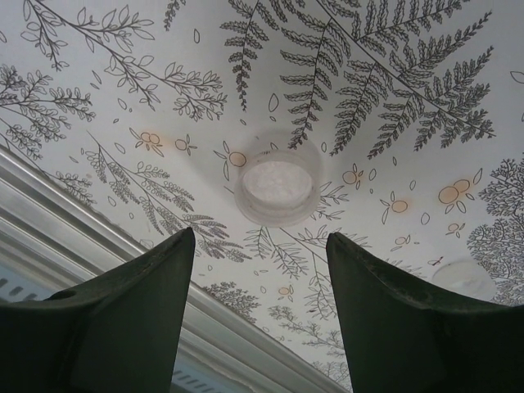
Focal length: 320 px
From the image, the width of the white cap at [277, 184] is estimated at 4.4 centimeters.
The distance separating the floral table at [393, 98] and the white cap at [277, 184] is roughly 6.7 centimeters.
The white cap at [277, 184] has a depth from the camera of 16.6 centimeters.
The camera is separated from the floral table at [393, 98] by 13.6 centimeters.
